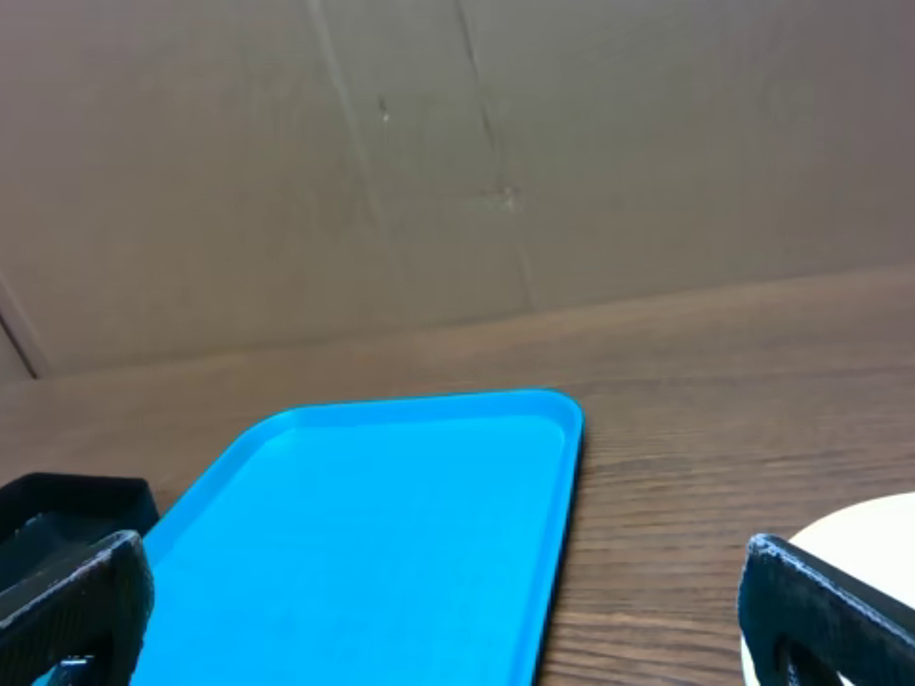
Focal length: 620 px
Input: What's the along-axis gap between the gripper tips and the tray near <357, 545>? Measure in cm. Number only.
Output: 22.8
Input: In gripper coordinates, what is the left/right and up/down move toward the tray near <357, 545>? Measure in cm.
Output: left 5.5, then down 20.8
